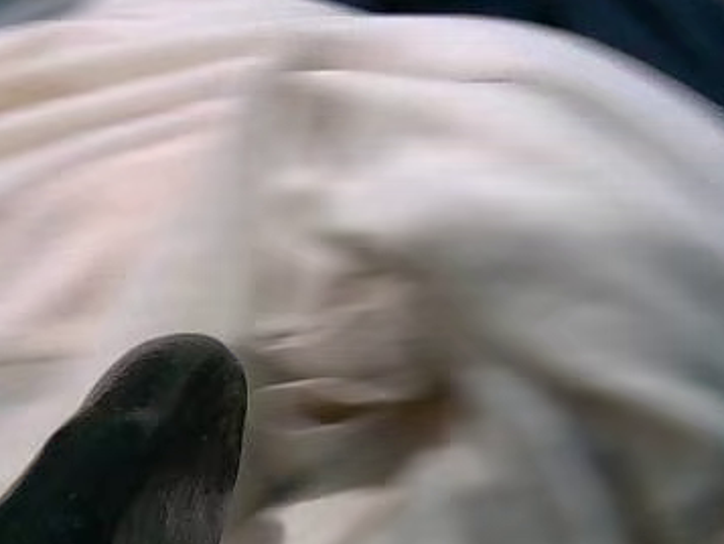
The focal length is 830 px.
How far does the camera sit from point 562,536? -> About 97 mm from the camera.
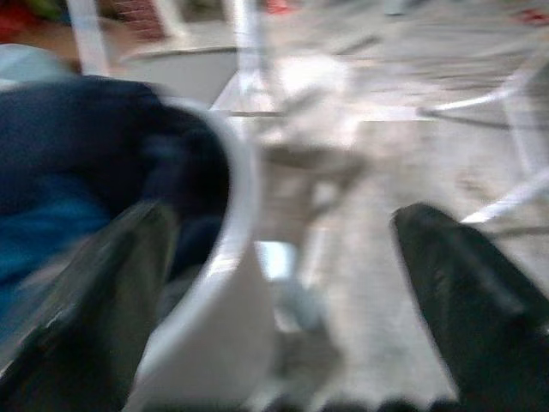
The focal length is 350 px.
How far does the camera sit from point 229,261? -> About 166 mm from the camera.
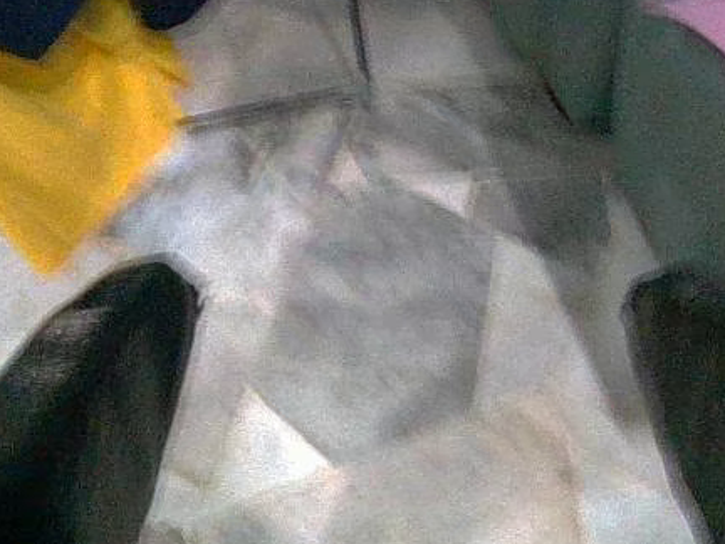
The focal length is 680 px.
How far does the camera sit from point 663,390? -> About 93 mm from the camera.
